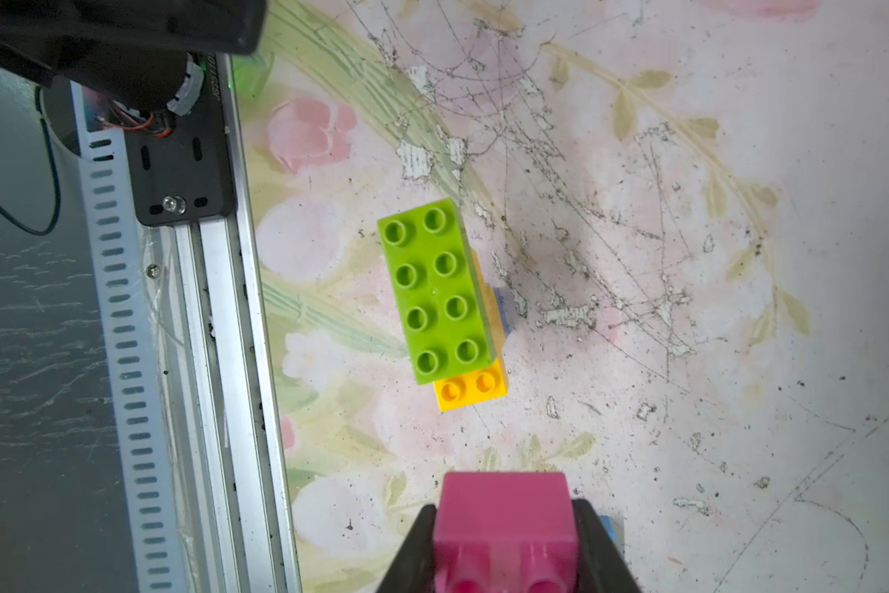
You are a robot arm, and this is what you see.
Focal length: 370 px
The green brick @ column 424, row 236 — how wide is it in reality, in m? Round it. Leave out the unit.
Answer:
0.03
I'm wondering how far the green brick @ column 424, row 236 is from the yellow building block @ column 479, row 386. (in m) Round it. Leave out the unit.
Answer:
0.06
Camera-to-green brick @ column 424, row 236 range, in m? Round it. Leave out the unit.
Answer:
0.15
